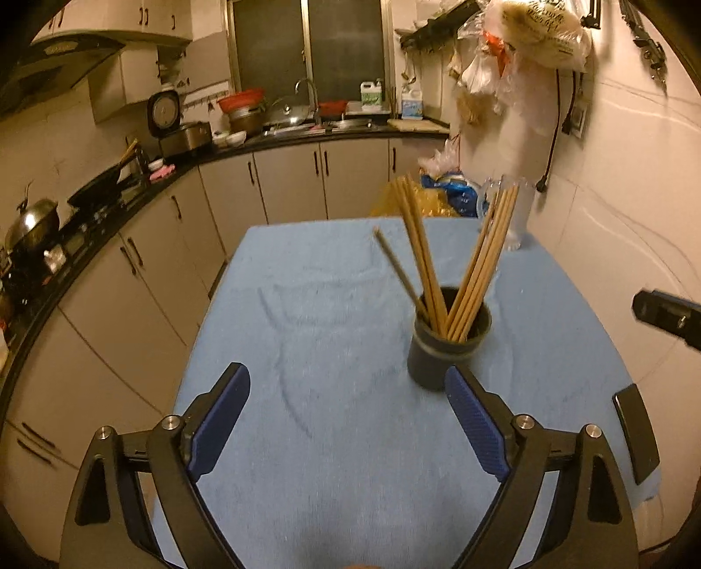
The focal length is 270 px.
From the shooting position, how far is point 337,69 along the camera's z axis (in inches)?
56.04

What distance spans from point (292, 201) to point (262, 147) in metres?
0.371

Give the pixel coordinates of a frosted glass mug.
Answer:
[517,215]

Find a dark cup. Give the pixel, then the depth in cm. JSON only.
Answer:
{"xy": [447, 346], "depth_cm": 26.2}

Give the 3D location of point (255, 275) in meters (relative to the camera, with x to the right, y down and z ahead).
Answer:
(-0.177, -0.031, 0.486)

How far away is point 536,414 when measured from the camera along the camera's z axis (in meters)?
0.258

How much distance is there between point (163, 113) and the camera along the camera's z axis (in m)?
1.054

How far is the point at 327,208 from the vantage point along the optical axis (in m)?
1.541

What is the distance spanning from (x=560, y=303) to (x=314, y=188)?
53.55 inches

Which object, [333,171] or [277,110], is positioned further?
[277,110]

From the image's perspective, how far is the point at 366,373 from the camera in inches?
13.02

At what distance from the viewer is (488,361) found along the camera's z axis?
1.075 ft

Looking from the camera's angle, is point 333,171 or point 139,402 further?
point 333,171

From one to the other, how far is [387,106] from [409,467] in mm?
2003

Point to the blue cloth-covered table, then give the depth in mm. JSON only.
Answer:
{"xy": [329, 307], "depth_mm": 420}

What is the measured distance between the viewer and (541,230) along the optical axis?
2.142 ft

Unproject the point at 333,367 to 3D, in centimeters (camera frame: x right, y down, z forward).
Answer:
(-2.0, 9.8, 33.8)

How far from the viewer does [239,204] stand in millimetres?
1473

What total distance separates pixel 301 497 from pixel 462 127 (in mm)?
1427

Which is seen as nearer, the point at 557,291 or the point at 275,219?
the point at 557,291
